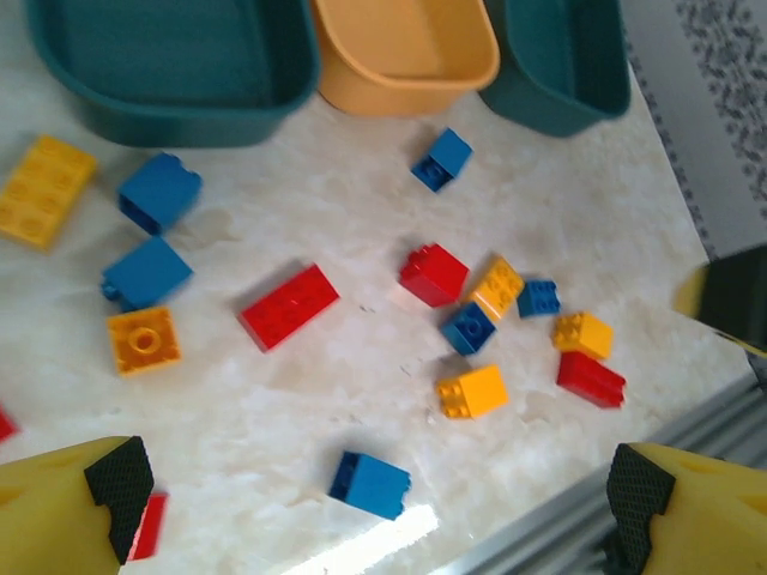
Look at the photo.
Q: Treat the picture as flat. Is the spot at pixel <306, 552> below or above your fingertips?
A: below
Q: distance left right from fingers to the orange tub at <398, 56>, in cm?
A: right 1.7 cm
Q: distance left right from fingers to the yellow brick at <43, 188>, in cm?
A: left 19.4 cm
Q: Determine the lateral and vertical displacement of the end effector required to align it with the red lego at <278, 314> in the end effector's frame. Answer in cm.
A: left 6.6 cm; down 7.8 cm
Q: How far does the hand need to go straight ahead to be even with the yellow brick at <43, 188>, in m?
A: around 0.197 m
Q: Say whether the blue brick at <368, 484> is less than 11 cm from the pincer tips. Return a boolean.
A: false
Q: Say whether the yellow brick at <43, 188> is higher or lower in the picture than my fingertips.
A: higher
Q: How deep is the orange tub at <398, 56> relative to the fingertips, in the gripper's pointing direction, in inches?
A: around 16.5 in
